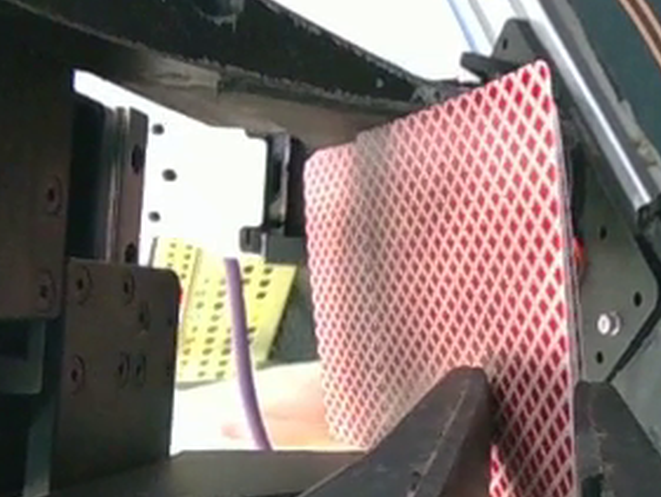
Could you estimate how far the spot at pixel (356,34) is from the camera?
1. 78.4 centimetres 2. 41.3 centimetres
1. 78.4 centimetres

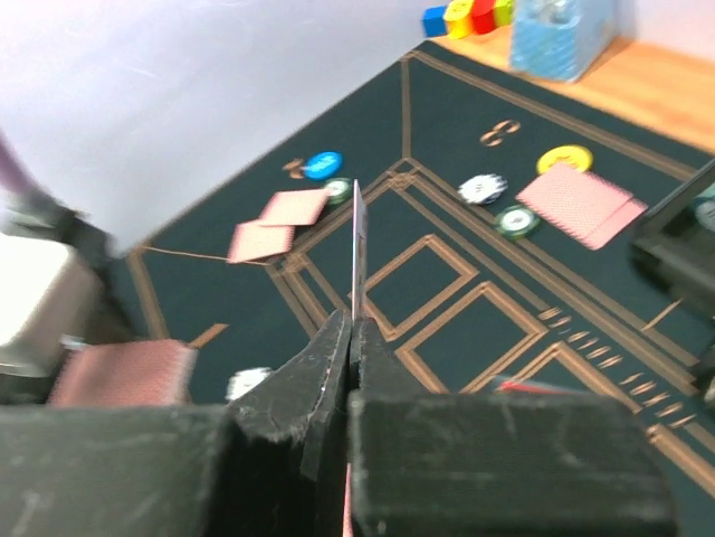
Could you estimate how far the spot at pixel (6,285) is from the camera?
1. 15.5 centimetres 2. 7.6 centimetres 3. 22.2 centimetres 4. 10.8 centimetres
1. 15.5 centimetres

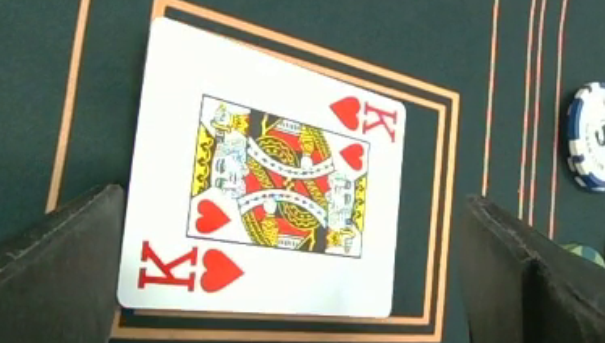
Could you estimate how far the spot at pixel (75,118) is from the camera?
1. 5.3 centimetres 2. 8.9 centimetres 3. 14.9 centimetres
3. 14.9 centimetres

